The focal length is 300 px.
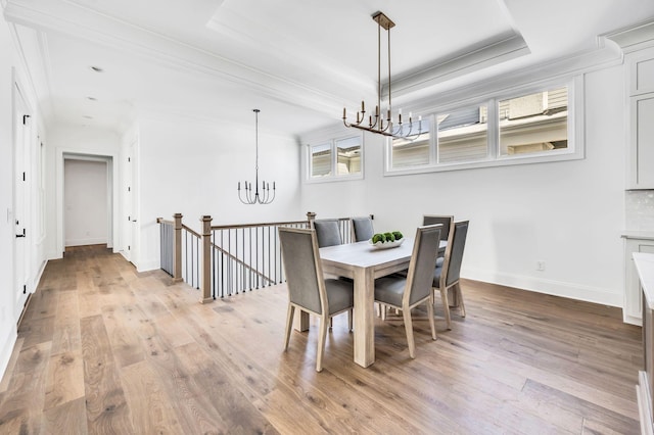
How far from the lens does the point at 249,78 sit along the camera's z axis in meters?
3.69

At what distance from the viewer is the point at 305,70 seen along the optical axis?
3.83 metres

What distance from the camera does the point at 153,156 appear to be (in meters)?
4.94

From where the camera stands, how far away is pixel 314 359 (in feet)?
7.29

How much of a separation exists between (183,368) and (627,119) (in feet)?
14.2

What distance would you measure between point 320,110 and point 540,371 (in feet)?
13.3

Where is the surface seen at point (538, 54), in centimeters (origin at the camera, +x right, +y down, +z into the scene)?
(231, -178, 329)

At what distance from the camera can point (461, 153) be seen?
438cm

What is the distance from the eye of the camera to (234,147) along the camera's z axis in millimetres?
5984

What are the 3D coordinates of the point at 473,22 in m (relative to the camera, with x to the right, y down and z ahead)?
(1.48, -1.96, 3.04)

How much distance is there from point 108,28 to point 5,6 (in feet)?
2.10

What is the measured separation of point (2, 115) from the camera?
2.24m

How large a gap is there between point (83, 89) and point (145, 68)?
1.33 m

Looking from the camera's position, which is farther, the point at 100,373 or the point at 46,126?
the point at 46,126

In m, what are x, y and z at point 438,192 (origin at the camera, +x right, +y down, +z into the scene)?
(1.69, -0.38, 4.55)

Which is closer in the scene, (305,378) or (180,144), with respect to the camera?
(305,378)

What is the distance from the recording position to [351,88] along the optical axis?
4.44 m

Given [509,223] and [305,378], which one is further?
[509,223]

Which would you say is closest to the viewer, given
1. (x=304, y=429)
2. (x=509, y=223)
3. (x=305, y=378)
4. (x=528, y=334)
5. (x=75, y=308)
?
(x=304, y=429)

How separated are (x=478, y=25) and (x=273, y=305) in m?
3.67

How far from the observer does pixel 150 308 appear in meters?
3.25

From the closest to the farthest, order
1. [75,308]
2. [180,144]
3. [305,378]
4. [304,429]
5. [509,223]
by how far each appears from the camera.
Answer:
[304,429] → [305,378] → [75,308] → [509,223] → [180,144]

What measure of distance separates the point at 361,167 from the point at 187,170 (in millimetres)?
3156
